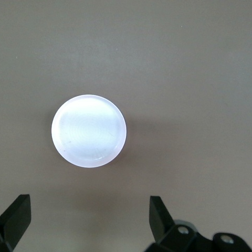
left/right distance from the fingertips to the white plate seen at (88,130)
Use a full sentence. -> In the left-right direction, the white plate seen at (88,130) is displaced from the claw by 27 mm to the left.
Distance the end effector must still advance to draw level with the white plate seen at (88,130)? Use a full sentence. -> Along the tool axis, the white plate seen at (88,130) sits beyond the tool tip by 357 mm.
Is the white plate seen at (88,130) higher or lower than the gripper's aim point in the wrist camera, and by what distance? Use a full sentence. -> Viewed through the wrist-mounted camera, the white plate seen at (88,130) is displaced vertically from the gripper's boresight by 8 mm up.
